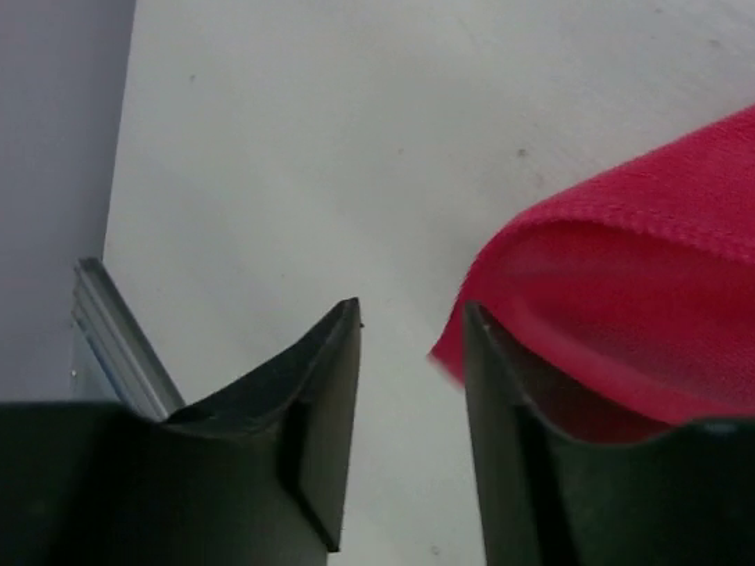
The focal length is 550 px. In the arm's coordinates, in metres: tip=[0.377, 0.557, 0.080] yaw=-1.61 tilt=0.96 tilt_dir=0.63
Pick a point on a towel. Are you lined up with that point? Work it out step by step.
Towel: pixel (679, 280)
Spot straight below the gripper: (503, 276)
Offset right in the picture ~ 0.055 m
Offset up in the picture ~ 0.007 m
Picture right, in the arm's axes = (cos(yaw), sin(yaw)) = (cos(-1.61), sin(-1.61)) = (-0.039, -0.999)
Picture up, in the arm's axes = (-sin(yaw), cos(yaw)) = (0.999, -0.039)
Move = offset right * picture right + offset up * picture up = 0.055 * (-0.039, -0.999) + 0.007 * (0.999, -0.039) = (0.005, -0.055) m
Goal = tip + move = (0.377, 0.557) + (0.005, -0.055) = (0.382, 0.502) m
Length of the move = sqrt(0.005**2 + (-0.055)**2) = 0.055 m
Lined up (within 0.02 m)? 0.055 >= 0.02, so no
